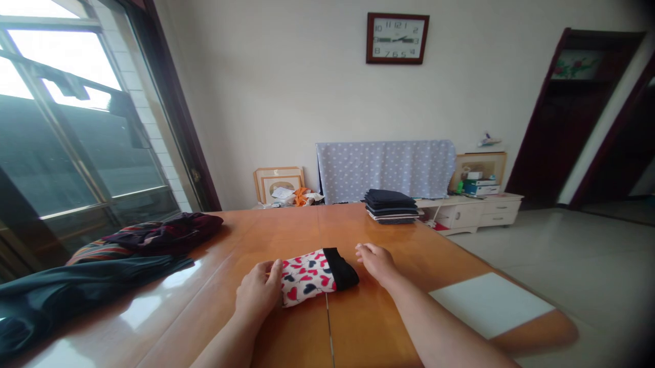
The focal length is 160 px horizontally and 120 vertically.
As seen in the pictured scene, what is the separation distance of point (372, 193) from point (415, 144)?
3.650 ft

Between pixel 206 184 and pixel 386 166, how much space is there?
164.7cm

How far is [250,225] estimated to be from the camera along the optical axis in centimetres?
75.1

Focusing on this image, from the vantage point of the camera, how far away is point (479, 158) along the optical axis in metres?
2.049

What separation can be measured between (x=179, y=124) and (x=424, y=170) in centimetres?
209.8

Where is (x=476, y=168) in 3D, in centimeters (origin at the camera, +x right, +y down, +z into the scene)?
(183.5, -32.7, 203.2)

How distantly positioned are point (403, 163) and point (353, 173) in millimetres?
509

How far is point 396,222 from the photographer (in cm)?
70.5

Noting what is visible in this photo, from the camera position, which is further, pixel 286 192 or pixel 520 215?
pixel 520 215

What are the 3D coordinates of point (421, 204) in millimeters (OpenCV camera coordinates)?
(910, 211, 1602)

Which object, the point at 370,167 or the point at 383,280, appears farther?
the point at 370,167

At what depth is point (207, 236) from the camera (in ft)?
2.039

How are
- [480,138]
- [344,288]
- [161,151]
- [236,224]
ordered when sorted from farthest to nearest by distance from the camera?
[480,138] > [161,151] > [236,224] > [344,288]

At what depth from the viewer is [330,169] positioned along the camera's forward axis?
145.8 centimetres

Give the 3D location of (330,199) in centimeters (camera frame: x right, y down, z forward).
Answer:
(1.4, 13.2, 155.7)

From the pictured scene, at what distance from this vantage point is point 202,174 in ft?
4.541

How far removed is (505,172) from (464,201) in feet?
3.388

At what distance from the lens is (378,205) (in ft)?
2.212

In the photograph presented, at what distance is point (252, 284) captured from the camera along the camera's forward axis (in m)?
0.326

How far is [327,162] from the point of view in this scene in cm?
140.8

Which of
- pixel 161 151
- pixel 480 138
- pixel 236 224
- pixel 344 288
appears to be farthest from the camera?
pixel 480 138

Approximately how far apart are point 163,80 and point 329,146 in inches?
48.07

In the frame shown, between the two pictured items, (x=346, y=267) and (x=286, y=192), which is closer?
(x=346, y=267)
